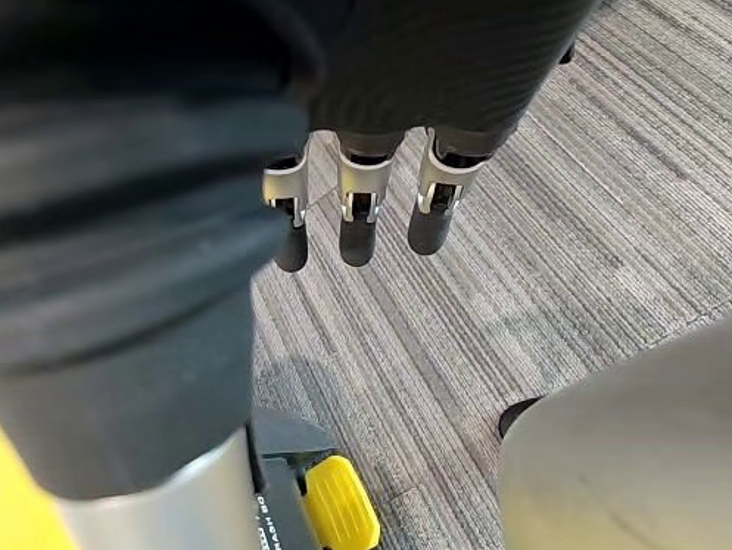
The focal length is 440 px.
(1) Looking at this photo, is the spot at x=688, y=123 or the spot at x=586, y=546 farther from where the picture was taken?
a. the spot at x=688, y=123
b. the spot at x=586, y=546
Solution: a
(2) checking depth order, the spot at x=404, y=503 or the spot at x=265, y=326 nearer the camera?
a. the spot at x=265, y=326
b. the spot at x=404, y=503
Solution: b
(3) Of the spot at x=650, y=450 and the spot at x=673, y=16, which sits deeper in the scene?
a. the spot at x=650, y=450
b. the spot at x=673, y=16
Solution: b
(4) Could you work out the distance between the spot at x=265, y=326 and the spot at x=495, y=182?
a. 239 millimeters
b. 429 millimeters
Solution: b
